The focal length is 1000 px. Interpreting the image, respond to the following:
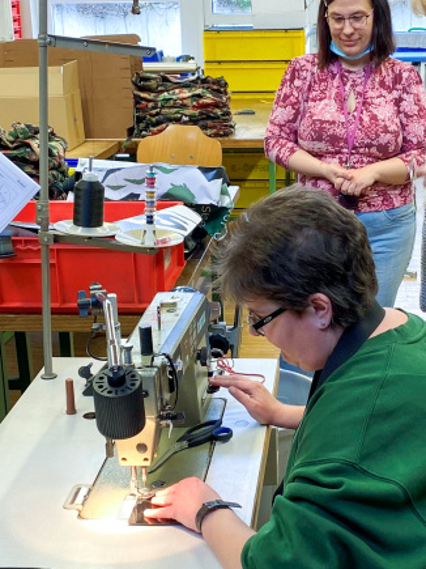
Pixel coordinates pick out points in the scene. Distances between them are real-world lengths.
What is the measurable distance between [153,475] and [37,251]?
0.96 metres

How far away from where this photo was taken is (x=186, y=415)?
1729mm

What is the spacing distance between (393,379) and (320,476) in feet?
0.49

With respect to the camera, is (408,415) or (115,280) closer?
(408,415)

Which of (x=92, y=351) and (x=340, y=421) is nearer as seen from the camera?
(x=340, y=421)

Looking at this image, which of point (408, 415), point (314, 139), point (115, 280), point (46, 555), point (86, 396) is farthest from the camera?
point (314, 139)

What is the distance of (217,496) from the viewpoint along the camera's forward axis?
4.91 feet

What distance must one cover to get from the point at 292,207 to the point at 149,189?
80cm

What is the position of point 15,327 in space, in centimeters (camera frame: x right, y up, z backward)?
(-49, -11, -252)

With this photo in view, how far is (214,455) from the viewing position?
5.61 feet

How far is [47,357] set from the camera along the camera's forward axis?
2.03m

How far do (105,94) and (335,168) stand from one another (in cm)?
213

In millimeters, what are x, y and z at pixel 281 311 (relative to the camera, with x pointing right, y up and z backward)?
(93, -37, -1344)

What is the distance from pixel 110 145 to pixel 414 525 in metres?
3.51

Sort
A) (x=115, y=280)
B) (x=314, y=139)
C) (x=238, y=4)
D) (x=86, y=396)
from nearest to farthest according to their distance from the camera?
(x=86, y=396) → (x=115, y=280) → (x=314, y=139) → (x=238, y=4)

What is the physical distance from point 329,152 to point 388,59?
32 centimetres

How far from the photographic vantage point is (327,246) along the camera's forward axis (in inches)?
51.6

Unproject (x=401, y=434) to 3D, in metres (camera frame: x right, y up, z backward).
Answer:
(0.22, -0.18, -1.17)

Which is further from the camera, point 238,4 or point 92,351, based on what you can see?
point 238,4

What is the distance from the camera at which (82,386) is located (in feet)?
6.65

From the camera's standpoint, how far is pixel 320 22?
2884mm

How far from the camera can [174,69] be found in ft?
17.3

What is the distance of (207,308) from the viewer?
72.6 inches
